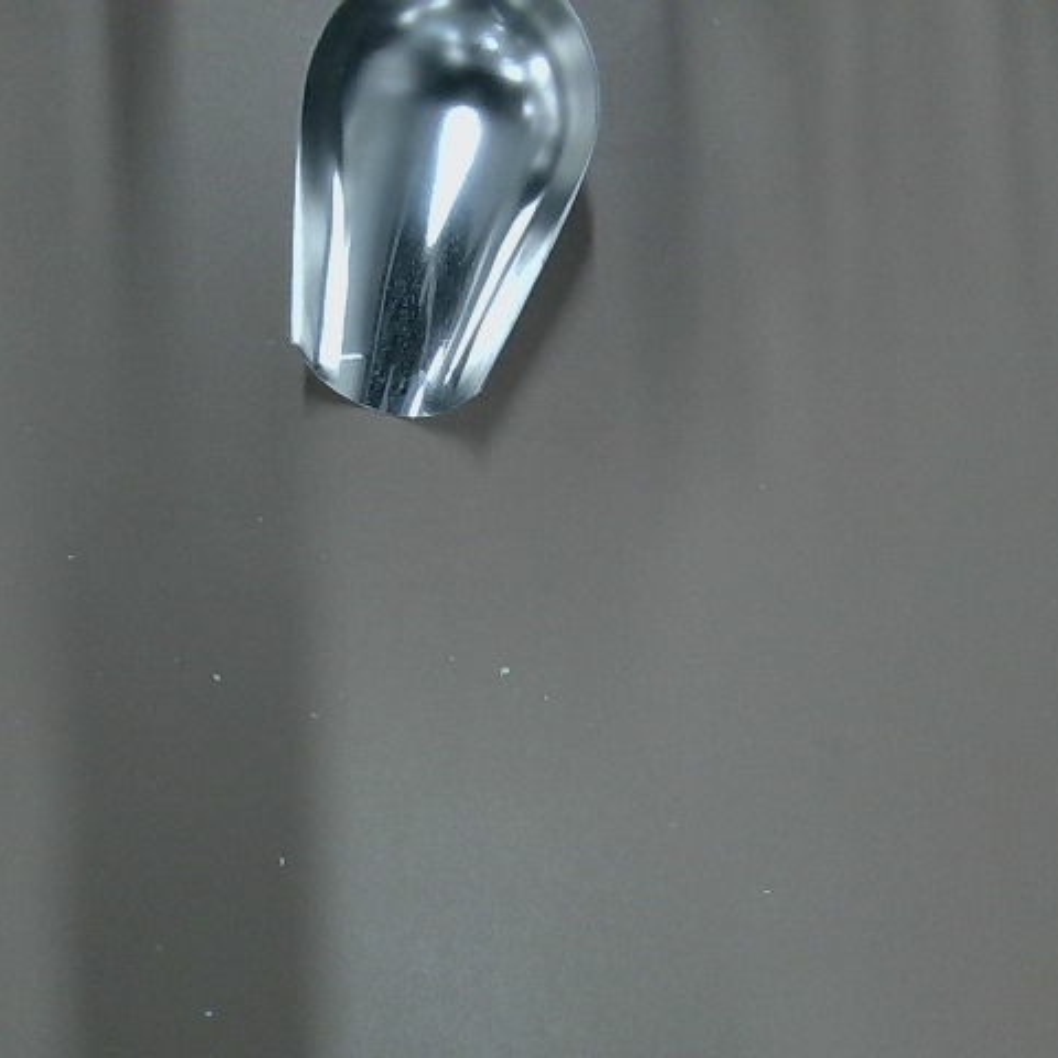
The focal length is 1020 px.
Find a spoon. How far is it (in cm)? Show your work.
Location: (448, 122)
Edge pixels: (295, 200), (566, 212)
Span in the image = √((566 - 295)² + (212 - 200)²) = 271 px
Actual span ≈ 9.0 cm
Depth = focal length · actual span / span in the image = 1020 · 9.0 / 271 = 33.9 cm
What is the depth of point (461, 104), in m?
0.340
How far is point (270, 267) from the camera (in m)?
0.368
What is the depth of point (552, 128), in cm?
33.7
